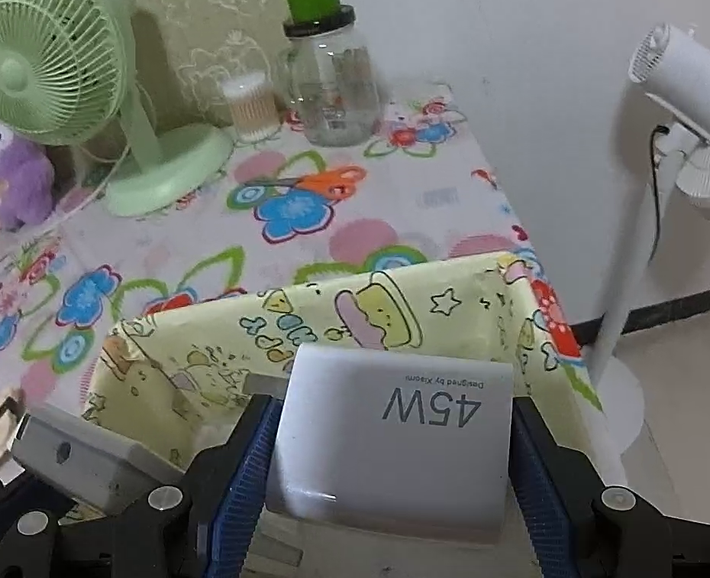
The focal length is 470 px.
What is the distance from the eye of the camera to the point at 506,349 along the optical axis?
0.634 feet

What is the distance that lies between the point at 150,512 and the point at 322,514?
4.1cm

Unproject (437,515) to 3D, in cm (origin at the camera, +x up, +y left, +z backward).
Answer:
(-4.9, -1.7, -9.3)

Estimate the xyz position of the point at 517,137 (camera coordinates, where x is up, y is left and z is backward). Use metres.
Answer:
(0.223, -0.236, -0.636)

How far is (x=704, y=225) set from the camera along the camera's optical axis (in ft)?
2.64

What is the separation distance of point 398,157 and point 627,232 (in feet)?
1.89

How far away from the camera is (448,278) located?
19.5 centimetres

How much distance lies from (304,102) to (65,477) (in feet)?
1.39

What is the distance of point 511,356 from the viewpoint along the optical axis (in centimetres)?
18.5

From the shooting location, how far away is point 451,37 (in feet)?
1.74

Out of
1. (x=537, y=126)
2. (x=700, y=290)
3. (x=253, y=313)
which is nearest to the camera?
(x=253, y=313)

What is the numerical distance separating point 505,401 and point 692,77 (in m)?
0.52

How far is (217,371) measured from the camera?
226 millimetres

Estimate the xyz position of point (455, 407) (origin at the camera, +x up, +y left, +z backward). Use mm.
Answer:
(-27, -23, -104)

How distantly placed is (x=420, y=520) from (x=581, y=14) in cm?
64.9

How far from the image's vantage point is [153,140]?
49.6 centimetres

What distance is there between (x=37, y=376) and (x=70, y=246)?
0.19m

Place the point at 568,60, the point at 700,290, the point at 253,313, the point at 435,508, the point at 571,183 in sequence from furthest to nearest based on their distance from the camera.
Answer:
the point at 700,290
the point at 571,183
the point at 568,60
the point at 253,313
the point at 435,508

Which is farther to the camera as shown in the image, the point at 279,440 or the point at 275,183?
the point at 275,183

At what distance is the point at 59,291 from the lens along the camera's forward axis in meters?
0.42

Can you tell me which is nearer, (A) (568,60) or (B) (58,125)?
(B) (58,125)

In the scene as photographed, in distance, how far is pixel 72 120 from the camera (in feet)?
1.21

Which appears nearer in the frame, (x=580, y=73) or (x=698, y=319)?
(x=580, y=73)
